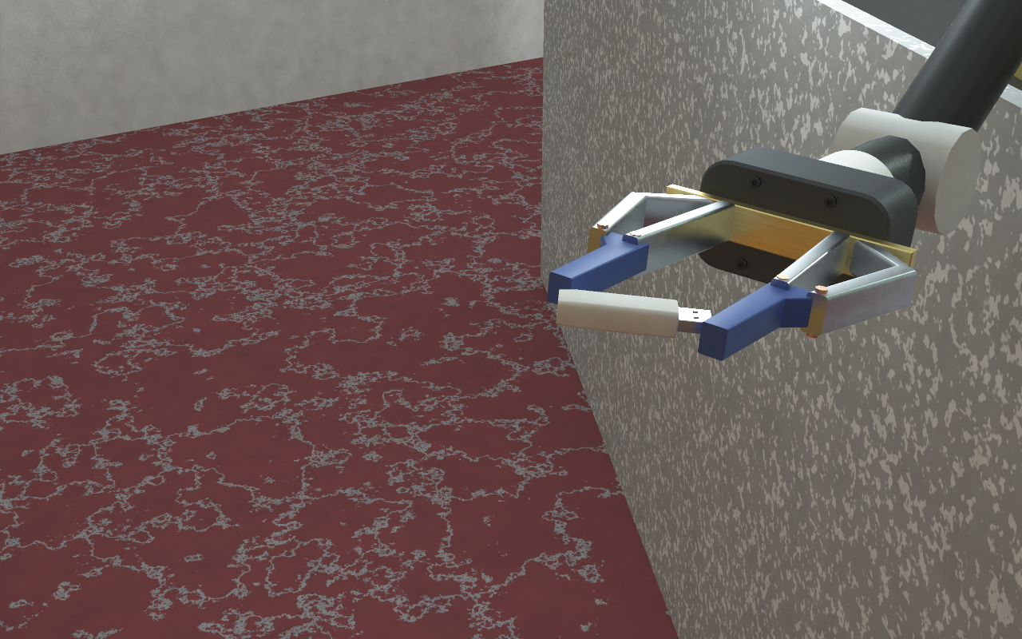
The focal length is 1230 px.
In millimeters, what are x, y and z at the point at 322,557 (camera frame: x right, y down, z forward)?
(-270, 341, 1771)

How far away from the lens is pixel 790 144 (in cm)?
109.7

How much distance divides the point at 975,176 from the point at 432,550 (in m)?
1.268

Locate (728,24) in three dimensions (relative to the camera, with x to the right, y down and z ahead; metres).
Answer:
(0.222, -0.301, 1.261)

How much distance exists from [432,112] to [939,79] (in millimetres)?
3379

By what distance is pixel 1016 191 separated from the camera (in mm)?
723

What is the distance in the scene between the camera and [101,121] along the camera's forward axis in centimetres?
367.3

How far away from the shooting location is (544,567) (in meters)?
1.750

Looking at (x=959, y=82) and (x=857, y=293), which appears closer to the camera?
(x=857, y=293)

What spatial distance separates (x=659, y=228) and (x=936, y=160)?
0.632 feet

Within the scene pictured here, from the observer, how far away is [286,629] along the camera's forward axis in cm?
162.5

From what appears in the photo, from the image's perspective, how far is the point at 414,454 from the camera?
203.0cm

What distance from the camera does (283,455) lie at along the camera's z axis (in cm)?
202.5

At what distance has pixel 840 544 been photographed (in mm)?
1028

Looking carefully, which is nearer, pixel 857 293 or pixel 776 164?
pixel 857 293

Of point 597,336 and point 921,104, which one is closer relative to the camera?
point 921,104

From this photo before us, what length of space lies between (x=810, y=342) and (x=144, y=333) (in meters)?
1.690

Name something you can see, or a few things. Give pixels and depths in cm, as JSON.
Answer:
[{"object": "USB stick", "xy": [627, 314], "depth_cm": 42.0}]
